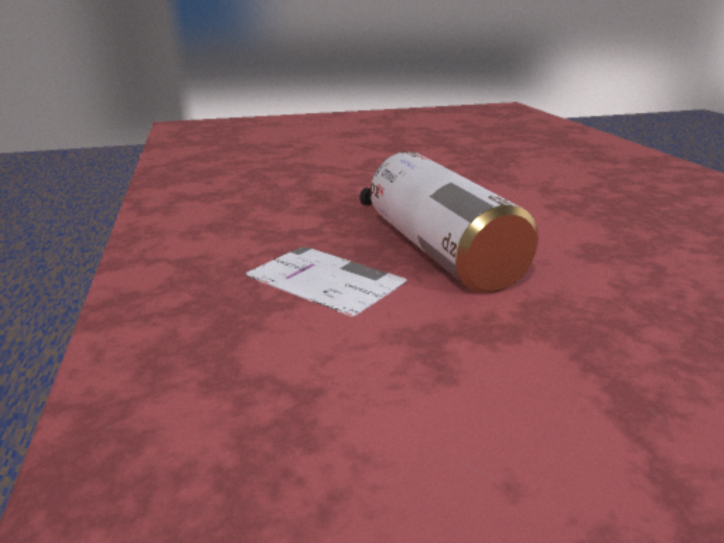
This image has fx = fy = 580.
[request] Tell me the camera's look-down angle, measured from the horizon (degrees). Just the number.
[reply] 26
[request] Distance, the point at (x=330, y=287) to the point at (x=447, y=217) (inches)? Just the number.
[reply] 3
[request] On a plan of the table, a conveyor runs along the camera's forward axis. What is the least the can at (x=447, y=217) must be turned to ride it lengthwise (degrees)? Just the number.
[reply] 21
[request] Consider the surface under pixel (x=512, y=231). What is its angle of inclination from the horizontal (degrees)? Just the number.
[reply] 90
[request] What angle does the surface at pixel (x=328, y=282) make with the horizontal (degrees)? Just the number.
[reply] 0
